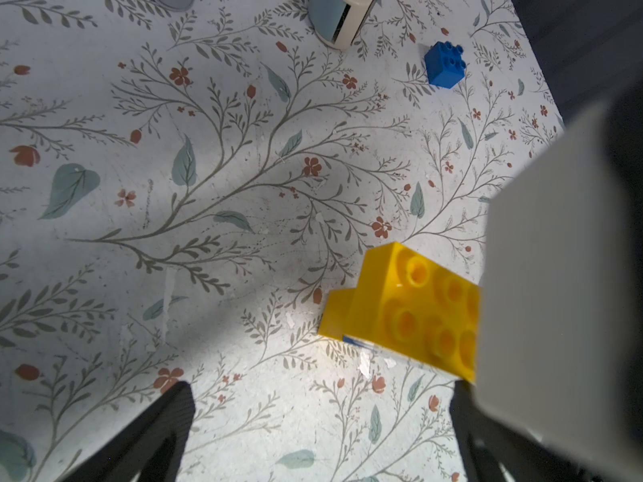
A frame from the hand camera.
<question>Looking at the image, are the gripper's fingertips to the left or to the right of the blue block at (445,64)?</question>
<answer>left</answer>
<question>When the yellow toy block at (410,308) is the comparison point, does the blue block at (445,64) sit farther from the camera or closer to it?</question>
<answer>farther</answer>
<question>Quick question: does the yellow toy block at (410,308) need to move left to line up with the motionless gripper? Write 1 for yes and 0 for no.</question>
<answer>1</answer>
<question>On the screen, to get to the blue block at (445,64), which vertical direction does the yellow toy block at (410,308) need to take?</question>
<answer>up</answer>
